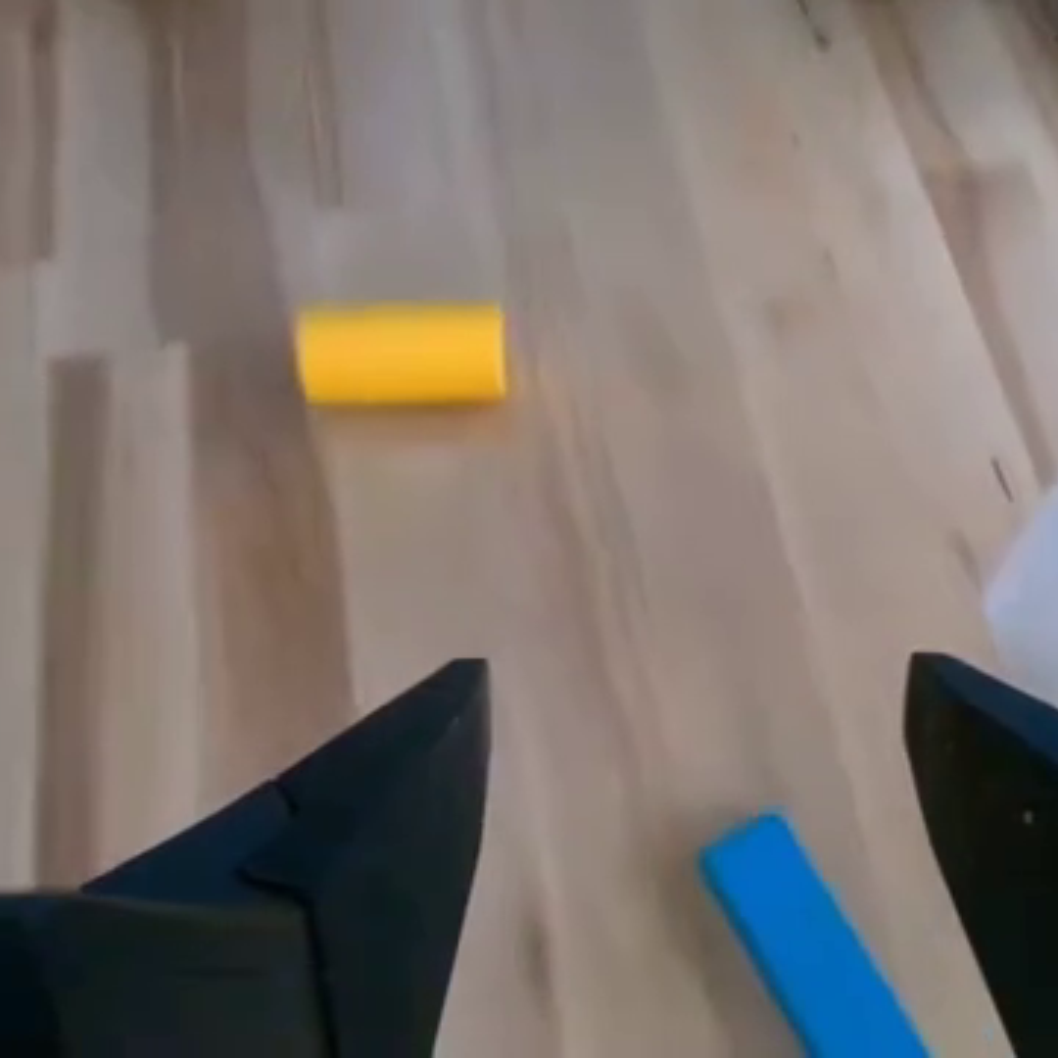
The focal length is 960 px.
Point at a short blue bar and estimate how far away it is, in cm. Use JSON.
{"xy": [806, 936], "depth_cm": 24.4}
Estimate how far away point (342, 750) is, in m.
0.082
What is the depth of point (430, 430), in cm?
31.0
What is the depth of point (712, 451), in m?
0.313
